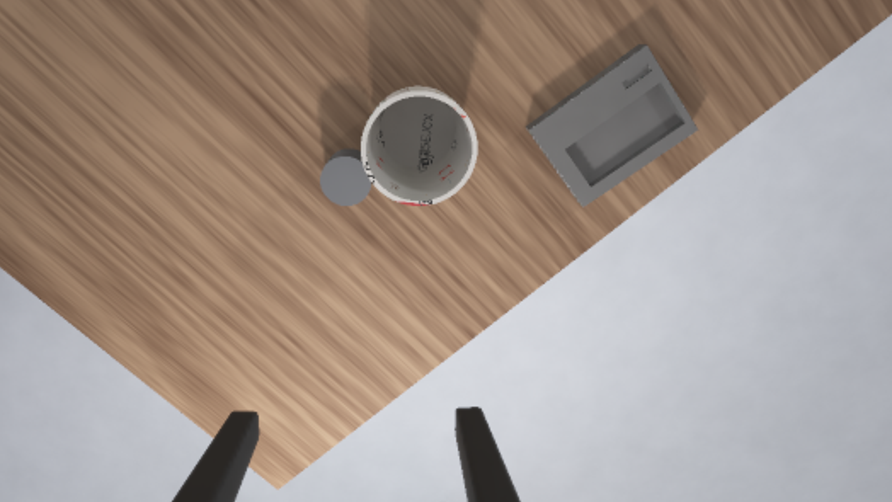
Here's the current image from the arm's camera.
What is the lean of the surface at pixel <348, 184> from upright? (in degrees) 90
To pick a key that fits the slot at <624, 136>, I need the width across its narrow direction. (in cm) 4.1
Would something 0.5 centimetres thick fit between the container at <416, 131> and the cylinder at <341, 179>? Yes
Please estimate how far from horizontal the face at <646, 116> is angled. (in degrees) 0
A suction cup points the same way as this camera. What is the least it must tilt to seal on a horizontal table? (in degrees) 23
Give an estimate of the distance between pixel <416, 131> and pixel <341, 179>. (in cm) 7.6
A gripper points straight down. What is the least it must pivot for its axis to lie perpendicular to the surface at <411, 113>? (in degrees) 0
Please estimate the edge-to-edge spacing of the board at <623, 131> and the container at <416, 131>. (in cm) 5.4
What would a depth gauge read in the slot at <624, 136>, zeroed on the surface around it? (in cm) 0.8
